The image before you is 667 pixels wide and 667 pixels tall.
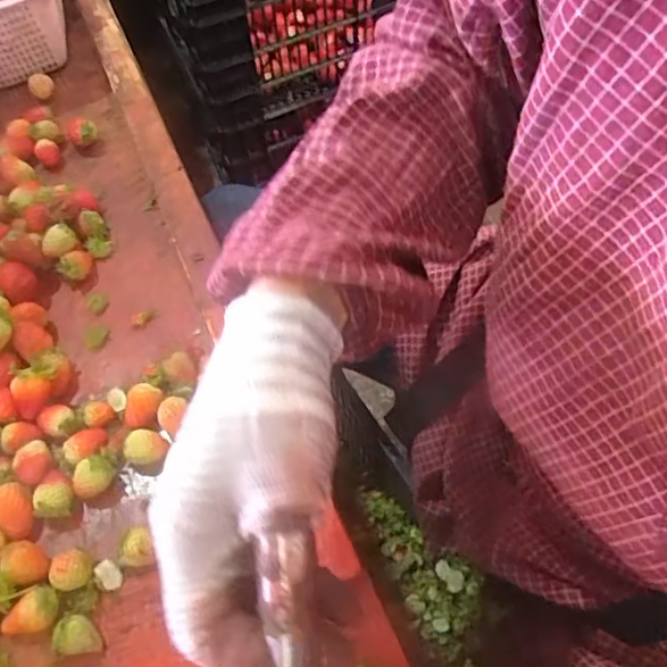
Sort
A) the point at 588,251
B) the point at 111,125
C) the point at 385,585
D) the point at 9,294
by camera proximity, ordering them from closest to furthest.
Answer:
the point at 588,251 < the point at 9,294 < the point at 111,125 < the point at 385,585

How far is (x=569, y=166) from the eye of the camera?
25.4cm

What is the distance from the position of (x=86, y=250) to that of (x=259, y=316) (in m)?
0.292

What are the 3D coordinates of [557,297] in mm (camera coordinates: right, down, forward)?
(98, -16, 290)

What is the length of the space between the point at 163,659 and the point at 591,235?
0.295m

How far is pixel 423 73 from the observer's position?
0.990 feet

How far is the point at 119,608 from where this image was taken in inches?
13.49

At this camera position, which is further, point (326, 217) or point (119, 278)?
point (119, 278)

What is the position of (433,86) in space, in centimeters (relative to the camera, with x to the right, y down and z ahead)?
(4.6, -11.6, 30.4)

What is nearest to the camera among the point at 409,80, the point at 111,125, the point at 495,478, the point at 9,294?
the point at 409,80

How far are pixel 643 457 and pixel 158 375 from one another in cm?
27.6

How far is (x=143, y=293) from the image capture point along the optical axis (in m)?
0.465

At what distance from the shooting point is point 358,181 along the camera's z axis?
287 millimetres

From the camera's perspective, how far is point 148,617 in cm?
34.1

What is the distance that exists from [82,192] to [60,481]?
254 mm

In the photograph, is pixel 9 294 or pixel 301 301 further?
pixel 9 294

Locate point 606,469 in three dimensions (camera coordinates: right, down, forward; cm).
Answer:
(12.7, 6.4, 30.8)

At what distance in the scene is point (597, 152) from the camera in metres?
0.243

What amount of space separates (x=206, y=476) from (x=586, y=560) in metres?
0.311

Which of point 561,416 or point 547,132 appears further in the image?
point 561,416

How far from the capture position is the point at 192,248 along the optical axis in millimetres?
458

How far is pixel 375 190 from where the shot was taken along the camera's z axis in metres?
0.290

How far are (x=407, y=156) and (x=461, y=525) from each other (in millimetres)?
301
